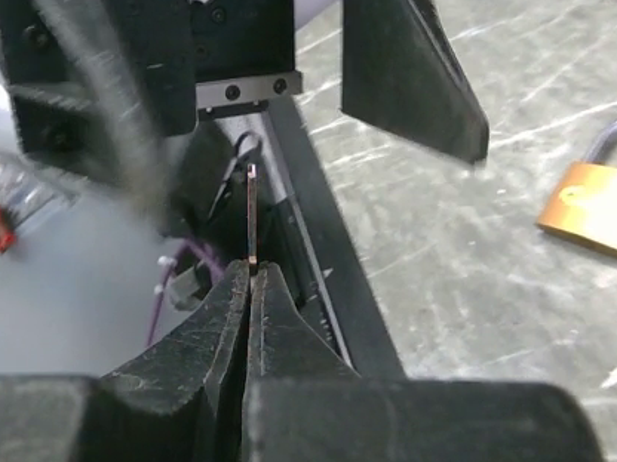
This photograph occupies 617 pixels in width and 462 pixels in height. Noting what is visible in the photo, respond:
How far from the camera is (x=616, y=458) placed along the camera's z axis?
31.4cm

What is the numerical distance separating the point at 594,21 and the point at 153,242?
461mm

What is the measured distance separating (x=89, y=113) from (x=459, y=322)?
0.305m

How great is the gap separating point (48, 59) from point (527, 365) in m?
0.313

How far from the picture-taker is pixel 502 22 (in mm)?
507

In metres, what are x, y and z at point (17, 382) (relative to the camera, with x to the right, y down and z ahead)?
(-0.017, 0.009, 0.034)

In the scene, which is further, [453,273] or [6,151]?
[6,151]

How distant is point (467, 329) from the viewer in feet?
1.285

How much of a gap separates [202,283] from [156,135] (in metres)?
0.420

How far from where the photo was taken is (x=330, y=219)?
511 mm

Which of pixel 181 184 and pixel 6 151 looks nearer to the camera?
pixel 181 184

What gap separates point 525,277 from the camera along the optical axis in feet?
1.271

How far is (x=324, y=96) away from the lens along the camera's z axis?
23.46 inches

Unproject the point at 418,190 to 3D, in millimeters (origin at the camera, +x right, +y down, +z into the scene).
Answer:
(87, -33, 469)

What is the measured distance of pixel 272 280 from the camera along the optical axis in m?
0.129

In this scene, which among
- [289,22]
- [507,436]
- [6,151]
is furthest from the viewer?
[6,151]

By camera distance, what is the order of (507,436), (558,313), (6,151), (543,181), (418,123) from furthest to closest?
(6,151) → (543,181) → (558,313) → (418,123) → (507,436)

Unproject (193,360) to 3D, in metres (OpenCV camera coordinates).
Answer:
(-0.017, 0.019, 0.085)

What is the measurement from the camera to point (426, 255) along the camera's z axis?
43.6 centimetres

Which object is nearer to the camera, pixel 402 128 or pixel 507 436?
pixel 507 436

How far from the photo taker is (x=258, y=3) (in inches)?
8.37

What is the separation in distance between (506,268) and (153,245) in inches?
14.77

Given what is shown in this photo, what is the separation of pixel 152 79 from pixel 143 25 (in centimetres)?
1.7
